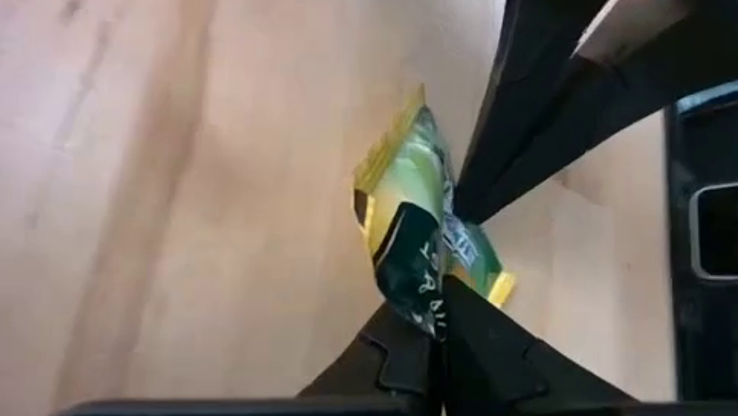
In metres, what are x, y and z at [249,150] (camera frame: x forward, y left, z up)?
(0.091, 0.021, 0.010)

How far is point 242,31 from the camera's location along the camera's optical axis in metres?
0.094

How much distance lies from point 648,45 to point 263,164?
0.273 ft

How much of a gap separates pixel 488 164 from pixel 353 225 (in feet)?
0.153

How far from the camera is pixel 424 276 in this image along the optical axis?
0.090 metres

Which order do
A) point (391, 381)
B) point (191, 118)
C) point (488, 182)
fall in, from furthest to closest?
1. point (488, 182)
2. point (191, 118)
3. point (391, 381)

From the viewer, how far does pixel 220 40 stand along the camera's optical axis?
91 mm

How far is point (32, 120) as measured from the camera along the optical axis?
72 millimetres

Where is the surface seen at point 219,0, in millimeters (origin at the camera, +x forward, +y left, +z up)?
(92, 27, 38)

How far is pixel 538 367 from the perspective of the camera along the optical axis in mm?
64

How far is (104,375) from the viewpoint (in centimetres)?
7.2

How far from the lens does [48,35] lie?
0.248 ft

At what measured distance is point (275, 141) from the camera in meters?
0.095

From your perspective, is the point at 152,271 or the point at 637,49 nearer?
the point at 152,271

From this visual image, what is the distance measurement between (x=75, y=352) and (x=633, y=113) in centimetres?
11.8

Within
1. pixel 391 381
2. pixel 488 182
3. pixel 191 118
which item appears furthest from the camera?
pixel 488 182

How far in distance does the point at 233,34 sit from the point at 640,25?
0.289ft

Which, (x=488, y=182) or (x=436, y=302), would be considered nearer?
(x=436, y=302)

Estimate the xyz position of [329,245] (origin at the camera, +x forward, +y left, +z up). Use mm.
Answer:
(98, 8, -7)

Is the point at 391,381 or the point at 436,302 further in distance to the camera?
the point at 436,302

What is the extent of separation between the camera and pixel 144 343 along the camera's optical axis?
0.249ft

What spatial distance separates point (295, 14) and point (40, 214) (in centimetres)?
5.9
